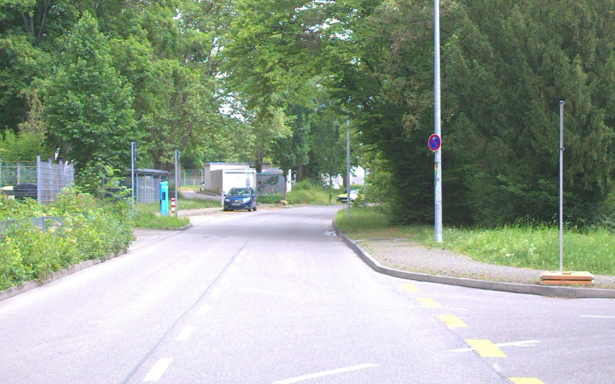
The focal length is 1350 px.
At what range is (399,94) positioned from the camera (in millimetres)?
47640

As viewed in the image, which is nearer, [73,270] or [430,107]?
[73,270]

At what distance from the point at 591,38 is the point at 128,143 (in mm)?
27367

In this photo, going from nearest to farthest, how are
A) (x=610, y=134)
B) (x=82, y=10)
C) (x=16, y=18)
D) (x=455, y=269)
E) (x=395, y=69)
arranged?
(x=455, y=269) < (x=610, y=134) < (x=395, y=69) < (x=16, y=18) < (x=82, y=10)

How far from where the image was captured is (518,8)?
1407 inches

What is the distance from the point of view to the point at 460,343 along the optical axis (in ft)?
46.6

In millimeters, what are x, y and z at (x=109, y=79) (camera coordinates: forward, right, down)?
(56218, -8241, -4661)

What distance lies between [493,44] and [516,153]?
2.92m

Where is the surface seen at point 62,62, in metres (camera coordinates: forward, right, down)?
(67.05, -12.17, -6.38)

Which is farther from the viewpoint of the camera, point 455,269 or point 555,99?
point 555,99

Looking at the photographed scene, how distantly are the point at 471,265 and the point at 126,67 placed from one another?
46.0m

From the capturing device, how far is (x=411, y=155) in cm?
4727

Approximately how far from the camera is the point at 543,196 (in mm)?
35659

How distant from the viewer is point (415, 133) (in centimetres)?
4625

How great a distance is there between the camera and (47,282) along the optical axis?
20594 mm

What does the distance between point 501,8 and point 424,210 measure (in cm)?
1406

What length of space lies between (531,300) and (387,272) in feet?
18.8

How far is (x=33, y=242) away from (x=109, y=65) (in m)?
36.5

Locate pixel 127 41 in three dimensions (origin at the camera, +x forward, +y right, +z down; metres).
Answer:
(69.16, -9.20, -7.63)

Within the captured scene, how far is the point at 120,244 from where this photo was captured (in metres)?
28.2

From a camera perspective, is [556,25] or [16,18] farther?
[16,18]

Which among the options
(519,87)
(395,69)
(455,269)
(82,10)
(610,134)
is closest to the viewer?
(455,269)

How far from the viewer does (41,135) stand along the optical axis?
2461 inches
